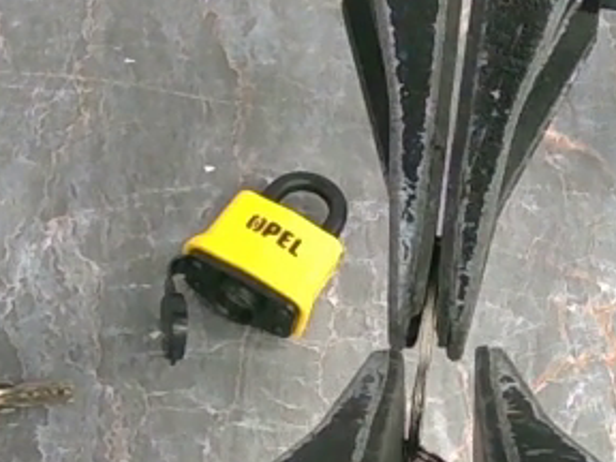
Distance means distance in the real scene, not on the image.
point-to-point distance the point at (486, 105)–the point at (270, 339) = 23 cm.
point-to-point distance the point at (505, 178)–the point at (574, 242) = 26 cm.
point-to-point distance the point at (448, 283)–the point at (469, 103) = 3 cm.
depth reading for the point at (574, 242) = 39 cm.
distant one of the point at (270, 339), the point at (505, 178) = The point at (270, 339).
closest to lens, the point at (347, 206) or the point at (469, 103) = The point at (469, 103).
measured depth of the point at (486, 105) = 13 cm.
